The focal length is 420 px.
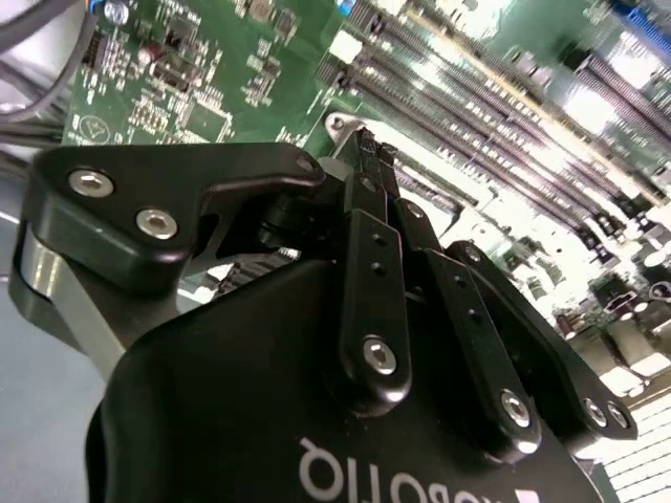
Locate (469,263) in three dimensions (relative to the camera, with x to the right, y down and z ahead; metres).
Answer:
(0.040, 0.004, 0.123)

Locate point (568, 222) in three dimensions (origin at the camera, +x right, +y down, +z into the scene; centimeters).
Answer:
(10.8, -1.3, 19.0)

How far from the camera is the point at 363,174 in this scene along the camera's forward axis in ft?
0.424

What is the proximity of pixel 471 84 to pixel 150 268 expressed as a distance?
133mm

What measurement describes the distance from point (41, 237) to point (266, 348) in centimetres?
4.4

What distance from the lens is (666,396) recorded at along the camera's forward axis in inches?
8.28

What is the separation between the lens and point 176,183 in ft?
0.278

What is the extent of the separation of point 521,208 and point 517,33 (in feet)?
0.244

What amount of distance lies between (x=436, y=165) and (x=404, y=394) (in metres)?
0.127

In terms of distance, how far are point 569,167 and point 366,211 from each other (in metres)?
0.111

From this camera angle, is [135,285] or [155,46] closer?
[135,285]

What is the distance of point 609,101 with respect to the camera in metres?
0.154

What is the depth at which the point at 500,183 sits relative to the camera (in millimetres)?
180

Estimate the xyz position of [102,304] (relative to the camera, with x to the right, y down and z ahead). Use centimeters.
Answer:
(-3.9, 0.9, 7.0)

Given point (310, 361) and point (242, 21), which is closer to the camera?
point (310, 361)

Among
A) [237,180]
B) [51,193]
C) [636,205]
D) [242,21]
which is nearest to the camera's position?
[51,193]

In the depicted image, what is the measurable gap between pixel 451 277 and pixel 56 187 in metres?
0.085

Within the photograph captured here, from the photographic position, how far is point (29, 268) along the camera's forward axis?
77mm

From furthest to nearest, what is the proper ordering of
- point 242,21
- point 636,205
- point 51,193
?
point 636,205
point 242,21
point 51,193

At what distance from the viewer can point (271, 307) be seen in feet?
0.253

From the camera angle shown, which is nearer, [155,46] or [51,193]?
[51,193]

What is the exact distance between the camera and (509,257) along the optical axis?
0.206 meters

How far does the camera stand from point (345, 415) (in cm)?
6.6
